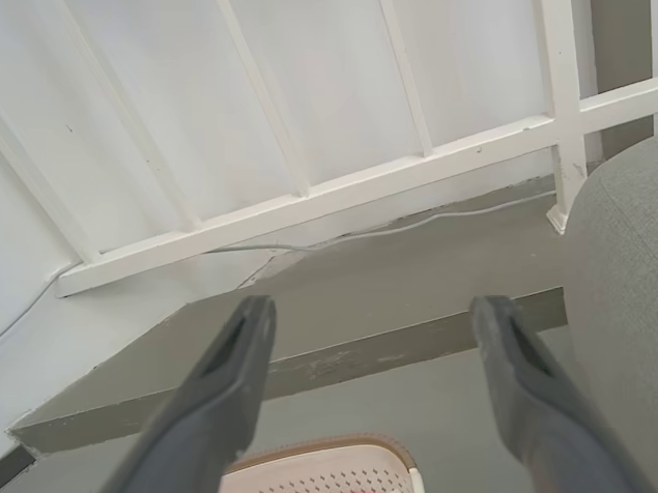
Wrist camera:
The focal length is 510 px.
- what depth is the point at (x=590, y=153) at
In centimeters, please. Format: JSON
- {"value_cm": 88.2}
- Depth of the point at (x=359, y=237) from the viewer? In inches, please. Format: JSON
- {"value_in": 40.9}
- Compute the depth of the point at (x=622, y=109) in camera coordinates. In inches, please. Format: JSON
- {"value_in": 27.9}
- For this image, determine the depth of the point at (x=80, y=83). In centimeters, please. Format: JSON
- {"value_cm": 86.3}
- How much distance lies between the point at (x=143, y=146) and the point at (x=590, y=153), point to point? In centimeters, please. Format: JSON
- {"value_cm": 74.6}
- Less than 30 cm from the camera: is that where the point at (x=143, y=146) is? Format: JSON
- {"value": false}
